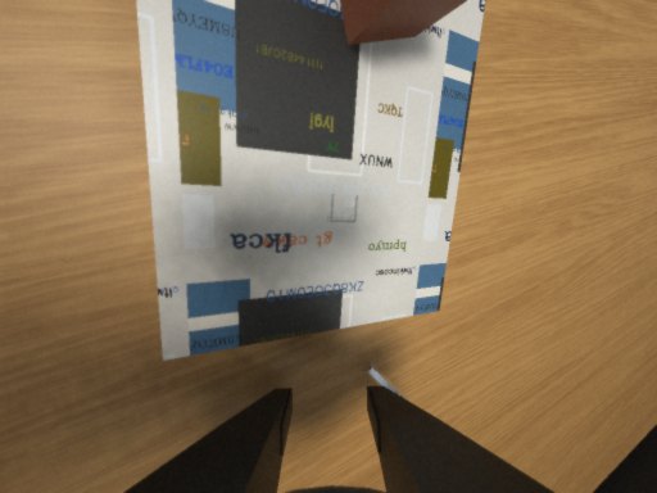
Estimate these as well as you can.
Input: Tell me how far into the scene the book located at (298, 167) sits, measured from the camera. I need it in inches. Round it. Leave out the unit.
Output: 4
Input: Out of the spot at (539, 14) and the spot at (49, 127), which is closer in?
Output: spot at (49, 127)
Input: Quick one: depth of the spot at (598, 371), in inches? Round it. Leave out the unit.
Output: 11
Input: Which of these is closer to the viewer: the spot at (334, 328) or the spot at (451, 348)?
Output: spot at (334, 328)
